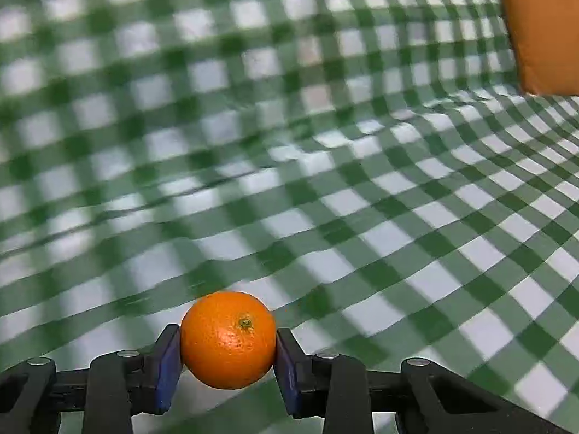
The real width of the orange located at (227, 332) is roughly 3 cm.
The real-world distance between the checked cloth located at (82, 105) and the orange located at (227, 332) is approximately 33 cm.
